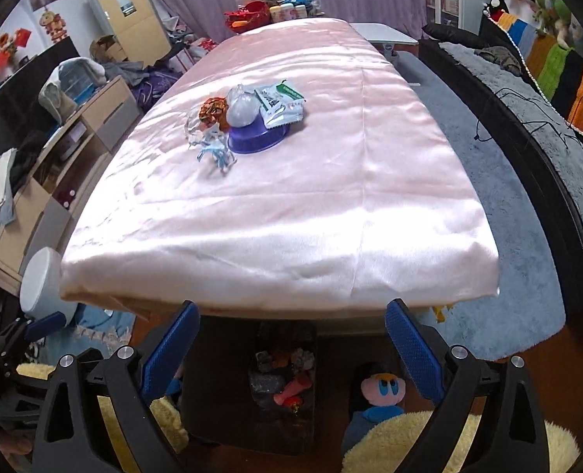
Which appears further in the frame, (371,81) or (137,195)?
(371,81)

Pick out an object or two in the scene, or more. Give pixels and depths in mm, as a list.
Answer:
- purple bowl [258, 137]: 238 mm
- green-white packet [279, 103]: 248 mm
- bin [281, 387]: 436 mm
- blue-white wrapper [217, 155]: 221 mm

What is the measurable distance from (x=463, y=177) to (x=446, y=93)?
1.192 m

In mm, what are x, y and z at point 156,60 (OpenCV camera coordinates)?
(-1166, -1532, 1413)

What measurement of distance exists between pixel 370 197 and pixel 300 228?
0.061m

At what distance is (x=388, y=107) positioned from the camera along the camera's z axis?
245 mm

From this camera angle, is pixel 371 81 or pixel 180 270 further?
pixel 371 81

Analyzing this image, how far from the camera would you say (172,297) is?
19.3 cm

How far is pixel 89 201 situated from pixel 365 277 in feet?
1.410

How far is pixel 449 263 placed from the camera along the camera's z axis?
5.52 inches

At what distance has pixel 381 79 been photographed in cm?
28.6

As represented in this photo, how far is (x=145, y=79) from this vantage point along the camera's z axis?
1.356m

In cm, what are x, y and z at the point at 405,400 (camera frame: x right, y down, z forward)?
(23.0, 33.0, 36.0)

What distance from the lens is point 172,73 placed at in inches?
58.88

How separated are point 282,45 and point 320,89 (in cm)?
35.0

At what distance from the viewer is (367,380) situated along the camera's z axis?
364 mm

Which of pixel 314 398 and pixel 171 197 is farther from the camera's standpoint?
pixel 314 398

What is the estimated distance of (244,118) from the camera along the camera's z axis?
0.230 m
